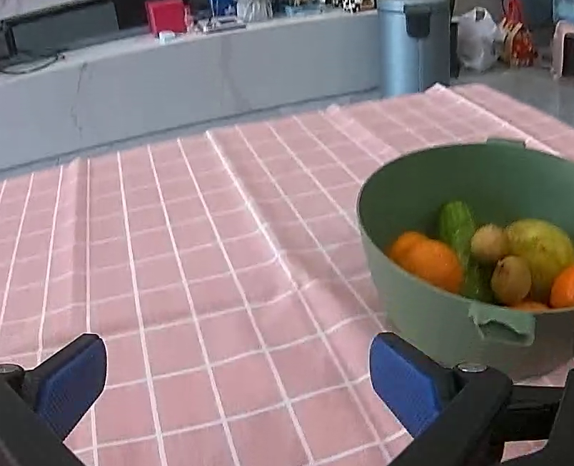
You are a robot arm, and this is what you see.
1. I want to know how far the spot at pixel <509, 40> is from the camera. A rough figure will do.
210 cm
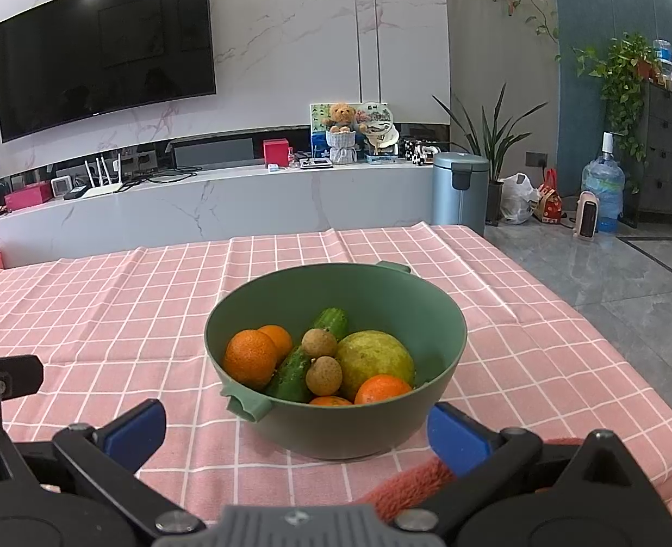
2. I want to know how far the spot at pixel <411, 137> is from the camera. A rough figure will do.
204 cm
